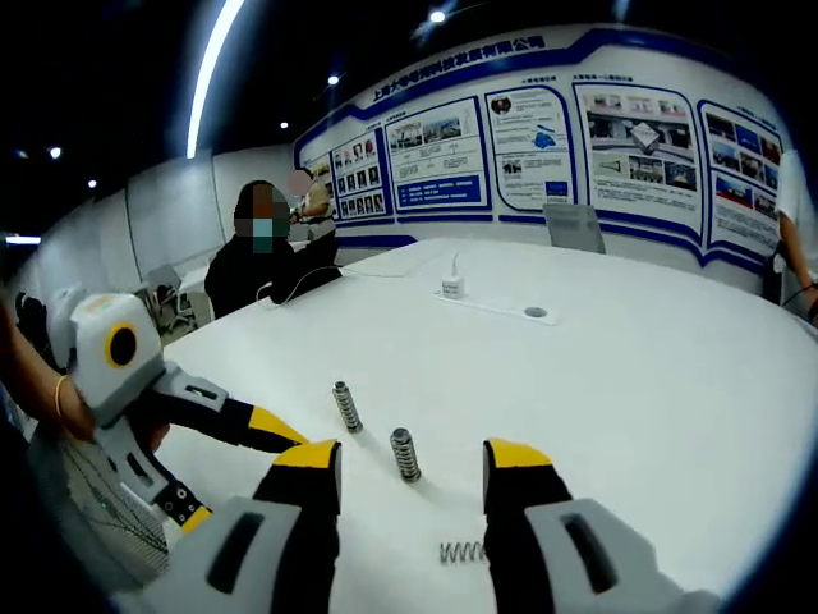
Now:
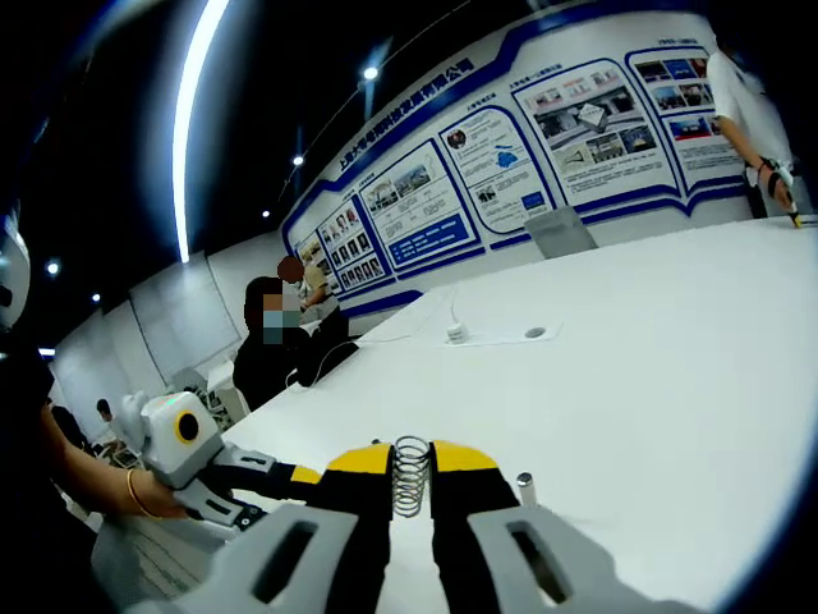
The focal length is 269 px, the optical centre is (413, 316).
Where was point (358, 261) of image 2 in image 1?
[363, 193]
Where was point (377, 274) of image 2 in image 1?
[378, 210]
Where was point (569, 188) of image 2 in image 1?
[596, 190]
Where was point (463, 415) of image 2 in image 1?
[444, 377]
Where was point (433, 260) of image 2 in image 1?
[438, 212]
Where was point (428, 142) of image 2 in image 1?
[471, 99]
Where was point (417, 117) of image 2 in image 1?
[468, 72]
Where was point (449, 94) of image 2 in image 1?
[509, 61]
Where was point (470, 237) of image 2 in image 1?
[482, 202]
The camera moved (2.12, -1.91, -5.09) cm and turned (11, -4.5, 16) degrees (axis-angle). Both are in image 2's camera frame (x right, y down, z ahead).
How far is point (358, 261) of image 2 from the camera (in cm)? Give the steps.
Match in image 1: (363, 193)
Lens distortion: too large to triangulate
Depth ≈ 350.2 cm
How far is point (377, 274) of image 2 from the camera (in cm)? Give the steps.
Match in image 1: (378, 210)
Lens distortion: small
Corrected for the turn = (378, 210) rotated by (-11, 4.5, -16) degrees = (381, 276)
Disparity in x = 381 − 377 = 4 px, too small to triangulate
Depth ≈ 342.2 cm
